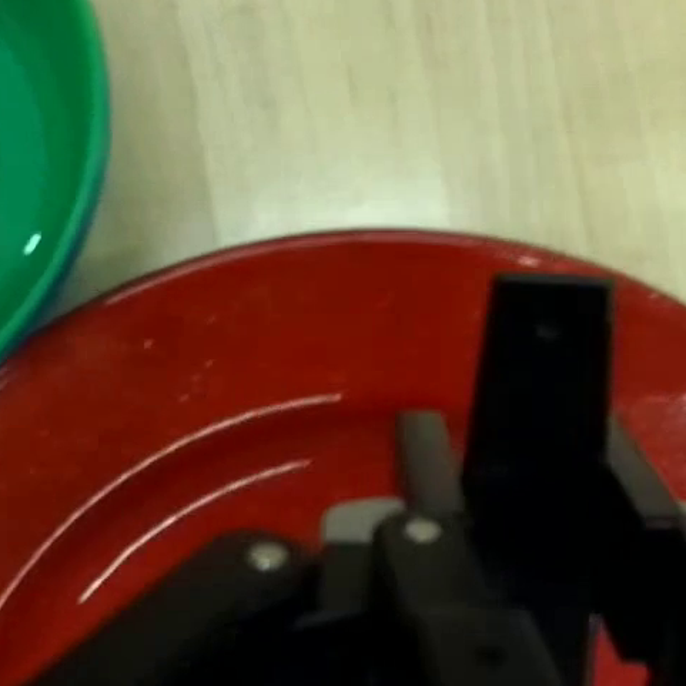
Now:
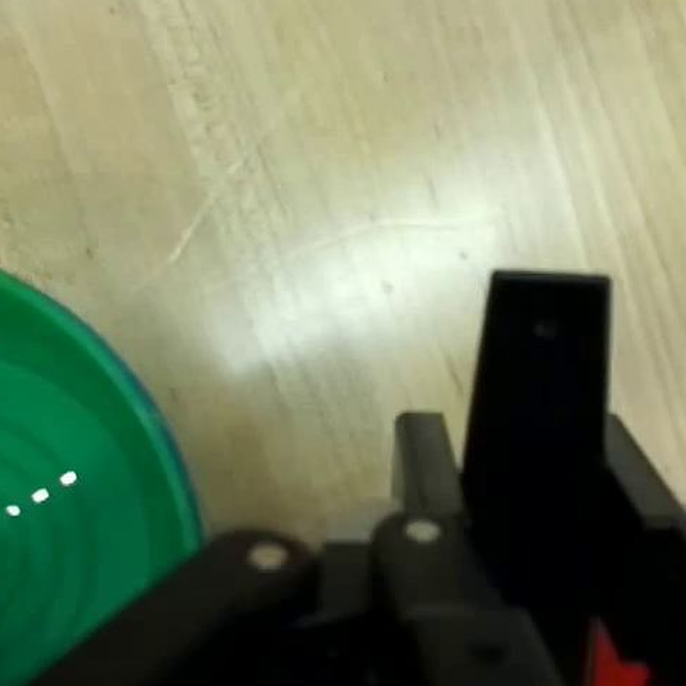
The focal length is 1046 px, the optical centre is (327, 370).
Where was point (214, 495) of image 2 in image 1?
[117, 165]
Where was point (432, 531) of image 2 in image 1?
on the gripper
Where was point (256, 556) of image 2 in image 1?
on the gripper
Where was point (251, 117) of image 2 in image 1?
out of view
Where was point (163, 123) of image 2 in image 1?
out of view
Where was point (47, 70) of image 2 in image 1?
out of view
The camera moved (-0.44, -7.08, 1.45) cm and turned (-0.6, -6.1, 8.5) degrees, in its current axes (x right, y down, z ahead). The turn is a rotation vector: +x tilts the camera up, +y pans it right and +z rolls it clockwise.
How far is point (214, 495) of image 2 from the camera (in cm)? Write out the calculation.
In image 1: (117, 165)
Lens distortion: small
Corrected for the turn = (117, 165) rotated by (0.6, 6.1, -8.5) degrees = (202, 182)
Shift in y = 182 − 495 = -313 px
Pixels from centre = 182 − 370 = -188 px
Depth = (focal length × move down − pixels from centre × move ahead) / shift = (1046 × (-7.08) − (-188) × 1.45) / (-313) = (-7405.68 − (-272.6)) / (-313) = -7133.08 / (-313) = 22.8 cm
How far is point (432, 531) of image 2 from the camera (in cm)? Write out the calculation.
In image 1: it moves with the camera, so can't triangulate
Depth by eye ≈ 12.6 cm
